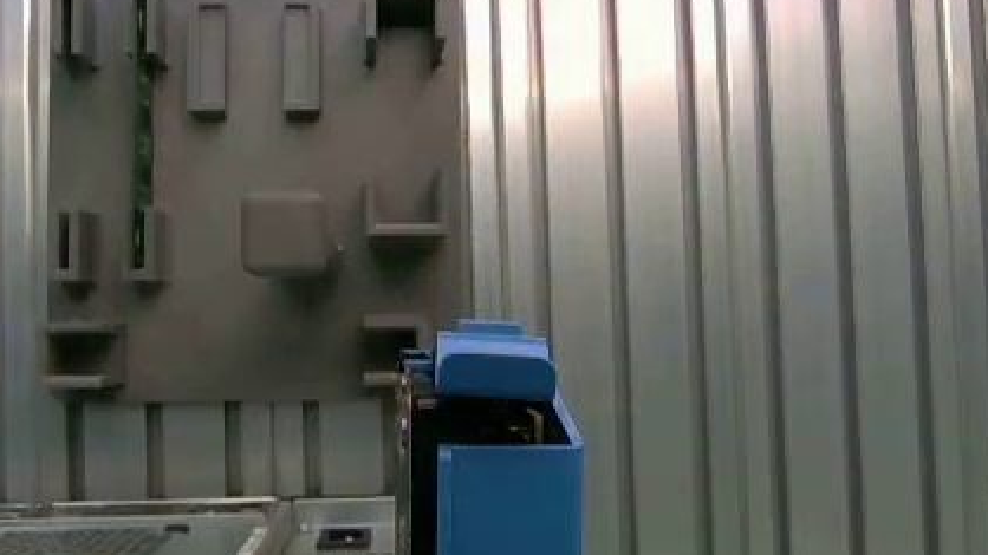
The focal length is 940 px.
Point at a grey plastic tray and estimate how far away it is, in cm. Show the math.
Position in the image: (258, 131)
Opposite edges: (50, 188), (464, 188)
Size in the image = 464 - 50 = 414 px
True size ≈ 20.6 cm
Depth = focal length · true size / size in the image = 940 · 20.6 / 414 = 46.8 cm
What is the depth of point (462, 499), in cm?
12.1
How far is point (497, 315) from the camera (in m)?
0.47
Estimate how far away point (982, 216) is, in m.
0.49
